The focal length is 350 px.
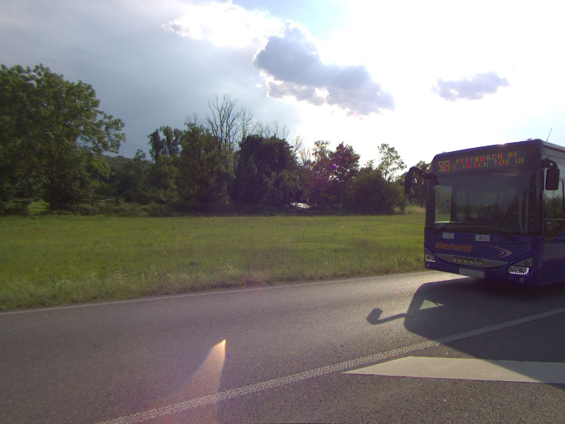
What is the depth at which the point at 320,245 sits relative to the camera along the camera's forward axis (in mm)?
16389

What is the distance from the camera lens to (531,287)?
705 centimetres

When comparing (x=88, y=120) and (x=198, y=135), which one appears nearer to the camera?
(x=88, y=120)

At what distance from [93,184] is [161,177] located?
13160 millimetres

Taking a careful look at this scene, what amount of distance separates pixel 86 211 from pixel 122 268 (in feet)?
95.4

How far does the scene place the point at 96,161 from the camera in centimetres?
3896

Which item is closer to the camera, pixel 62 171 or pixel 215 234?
pixel 215 234

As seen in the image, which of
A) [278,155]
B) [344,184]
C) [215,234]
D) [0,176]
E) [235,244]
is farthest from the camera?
[344,184]

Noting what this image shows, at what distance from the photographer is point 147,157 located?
4639 centimetres

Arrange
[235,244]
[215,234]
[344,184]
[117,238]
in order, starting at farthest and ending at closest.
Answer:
[344,184] → [215,234] → [117,238] → [235,244]

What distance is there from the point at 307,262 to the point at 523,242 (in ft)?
18.5

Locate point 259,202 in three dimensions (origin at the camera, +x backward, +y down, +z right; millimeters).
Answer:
(-48458, -1277, -3073)

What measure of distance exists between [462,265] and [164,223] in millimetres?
24249

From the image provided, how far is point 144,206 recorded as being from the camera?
39699 millimetres

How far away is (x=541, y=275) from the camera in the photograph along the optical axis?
668 centimetres

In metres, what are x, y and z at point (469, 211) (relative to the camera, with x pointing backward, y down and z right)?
(-9.12, -0.02, 5.05)

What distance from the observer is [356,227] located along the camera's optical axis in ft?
95.3

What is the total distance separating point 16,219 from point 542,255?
100 feet

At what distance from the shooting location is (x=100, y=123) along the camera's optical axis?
3476 cm

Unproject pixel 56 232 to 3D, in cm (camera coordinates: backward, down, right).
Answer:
(-2020, 112, -1260)

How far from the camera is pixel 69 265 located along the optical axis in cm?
968

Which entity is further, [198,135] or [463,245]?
[198,135]

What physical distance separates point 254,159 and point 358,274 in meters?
47.4
